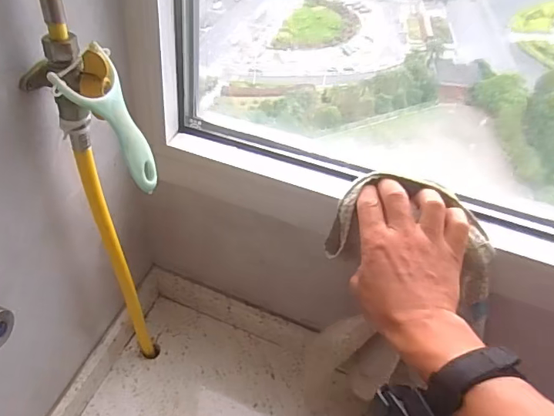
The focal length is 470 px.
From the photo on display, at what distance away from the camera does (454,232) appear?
464 millimetres

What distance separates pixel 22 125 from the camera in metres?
0.354

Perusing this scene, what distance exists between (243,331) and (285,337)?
0.214 ft

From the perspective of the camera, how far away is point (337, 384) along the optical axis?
2.167ft

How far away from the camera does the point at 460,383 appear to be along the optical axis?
1.152 ft

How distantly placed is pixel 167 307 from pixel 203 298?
66mm

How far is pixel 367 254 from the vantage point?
449 millimetres

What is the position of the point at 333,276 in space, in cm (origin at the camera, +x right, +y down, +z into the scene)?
(6.7, 8.9, 60.6)

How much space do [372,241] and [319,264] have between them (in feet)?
0.548

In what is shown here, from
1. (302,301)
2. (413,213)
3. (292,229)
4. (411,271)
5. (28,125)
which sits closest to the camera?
(28,125)

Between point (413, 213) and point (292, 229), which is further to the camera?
point (292, 229)

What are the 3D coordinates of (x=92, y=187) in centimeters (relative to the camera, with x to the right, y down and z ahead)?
(-17.5, -1.9, 42.3)

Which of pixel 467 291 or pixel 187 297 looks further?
pixel 187 297

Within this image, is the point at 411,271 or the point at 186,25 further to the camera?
the point at 186,25

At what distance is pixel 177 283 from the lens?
2.295 ft

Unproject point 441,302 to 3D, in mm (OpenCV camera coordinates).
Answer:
(137, 83, 427)

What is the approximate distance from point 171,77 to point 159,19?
0.220ft

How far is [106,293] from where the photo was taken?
1.875ft

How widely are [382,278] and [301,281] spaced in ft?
0.683

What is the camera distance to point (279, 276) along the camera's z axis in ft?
2.102

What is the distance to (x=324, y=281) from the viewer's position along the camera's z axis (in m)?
0.615

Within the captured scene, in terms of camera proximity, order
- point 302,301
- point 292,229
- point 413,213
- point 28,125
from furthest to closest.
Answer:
point 302,301 > point 292,229 > point 413,213 > point 28,125
